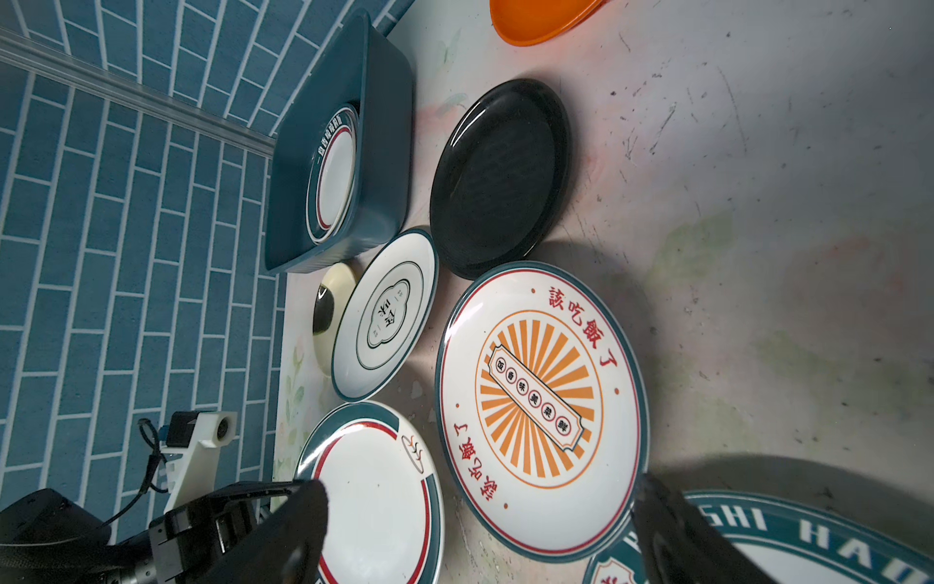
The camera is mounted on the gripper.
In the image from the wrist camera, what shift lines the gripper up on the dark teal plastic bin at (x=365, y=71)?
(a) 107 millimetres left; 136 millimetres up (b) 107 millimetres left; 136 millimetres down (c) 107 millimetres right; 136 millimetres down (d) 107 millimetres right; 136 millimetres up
a
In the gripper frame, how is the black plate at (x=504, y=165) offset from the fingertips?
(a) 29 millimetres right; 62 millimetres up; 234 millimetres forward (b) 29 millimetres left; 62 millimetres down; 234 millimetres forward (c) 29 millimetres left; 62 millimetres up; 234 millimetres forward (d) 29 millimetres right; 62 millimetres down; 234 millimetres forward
a
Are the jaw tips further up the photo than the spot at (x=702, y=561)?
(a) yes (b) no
a
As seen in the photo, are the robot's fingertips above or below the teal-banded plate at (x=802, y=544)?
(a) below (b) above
b
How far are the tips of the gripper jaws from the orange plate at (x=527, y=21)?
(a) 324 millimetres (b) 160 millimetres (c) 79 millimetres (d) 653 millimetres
a
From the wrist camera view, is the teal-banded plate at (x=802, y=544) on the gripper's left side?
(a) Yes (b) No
b
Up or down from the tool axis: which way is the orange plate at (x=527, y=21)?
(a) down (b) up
b
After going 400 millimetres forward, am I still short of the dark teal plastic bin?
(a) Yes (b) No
b
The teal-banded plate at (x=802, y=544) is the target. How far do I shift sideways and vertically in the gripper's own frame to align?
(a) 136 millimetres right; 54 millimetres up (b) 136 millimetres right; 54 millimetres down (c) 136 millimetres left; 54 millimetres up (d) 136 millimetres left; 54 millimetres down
b
